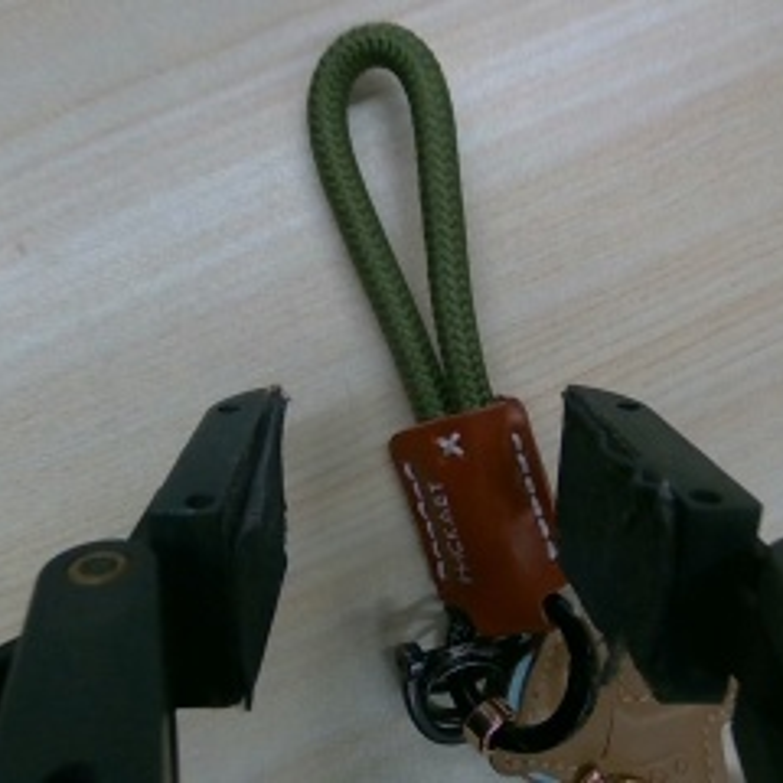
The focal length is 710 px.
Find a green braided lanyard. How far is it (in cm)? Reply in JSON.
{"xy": [448, 383], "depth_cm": 12.6}
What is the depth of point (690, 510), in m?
0.068
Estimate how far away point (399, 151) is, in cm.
13.0
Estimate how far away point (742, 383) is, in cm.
13.7
